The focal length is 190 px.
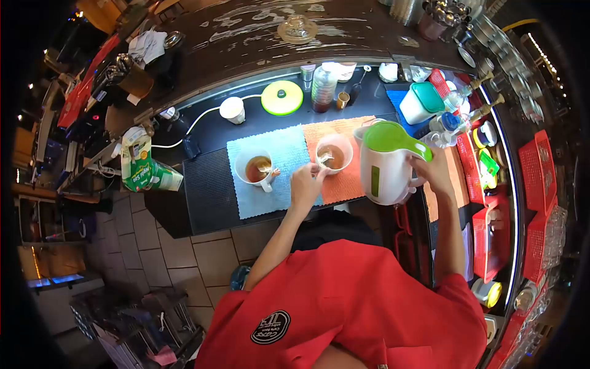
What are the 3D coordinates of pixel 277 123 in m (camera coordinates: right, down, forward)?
(-0.087, -0.235, 0.674)

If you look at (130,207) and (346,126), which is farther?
(130,207)

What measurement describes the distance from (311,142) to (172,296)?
2.026 m

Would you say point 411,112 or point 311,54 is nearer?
point 311,54

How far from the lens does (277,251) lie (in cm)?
40.8

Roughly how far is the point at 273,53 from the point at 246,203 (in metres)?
0.470

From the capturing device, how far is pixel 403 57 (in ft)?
1.158

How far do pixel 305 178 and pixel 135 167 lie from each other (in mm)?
488

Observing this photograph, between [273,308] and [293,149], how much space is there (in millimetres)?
513

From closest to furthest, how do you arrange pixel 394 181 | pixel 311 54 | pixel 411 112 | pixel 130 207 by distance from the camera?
pixel 311 54
pixel 394 181
pixel 411 112
pixel 130 207

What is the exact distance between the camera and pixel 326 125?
2.163 feet

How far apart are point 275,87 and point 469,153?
34.90 inches

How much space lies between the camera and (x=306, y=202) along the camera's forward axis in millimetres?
445

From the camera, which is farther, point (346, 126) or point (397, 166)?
point (346, 126)

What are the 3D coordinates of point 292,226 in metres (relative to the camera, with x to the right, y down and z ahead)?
(-0.019, 0.092, 0.434)

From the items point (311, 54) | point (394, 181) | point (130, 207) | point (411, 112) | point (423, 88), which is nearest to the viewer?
point (311, 54)

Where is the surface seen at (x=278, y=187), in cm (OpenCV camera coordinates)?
(-7.4, 0.4, 62.9)

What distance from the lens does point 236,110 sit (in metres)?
0.588

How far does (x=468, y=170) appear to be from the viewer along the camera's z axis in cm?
60.8

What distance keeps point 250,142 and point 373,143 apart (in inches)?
17.55

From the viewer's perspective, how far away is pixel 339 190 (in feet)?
2.077

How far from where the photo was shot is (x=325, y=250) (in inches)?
14.50

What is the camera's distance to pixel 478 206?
0.628m
